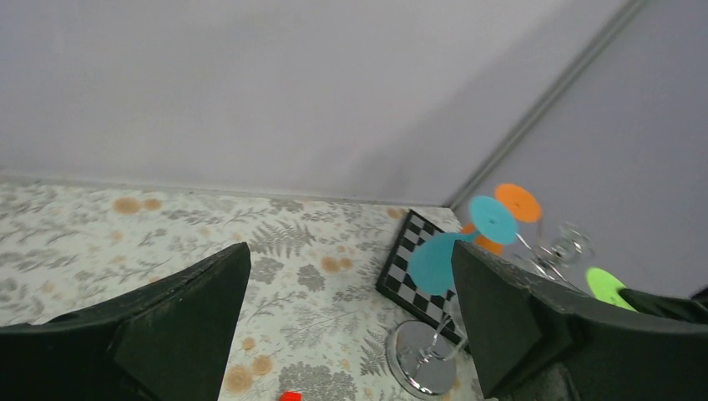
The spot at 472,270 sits 12.2 centimeters from the camera.
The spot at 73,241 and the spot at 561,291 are 65.7 centimeters apart.
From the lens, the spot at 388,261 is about 80.2 centimeters away.
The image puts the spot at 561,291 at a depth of 9.0 centimeters.
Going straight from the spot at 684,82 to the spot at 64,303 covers 112.4 centimeters.
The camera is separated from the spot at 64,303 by 47.8 centimeters.
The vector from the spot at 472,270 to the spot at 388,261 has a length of 68.8 centimeters.
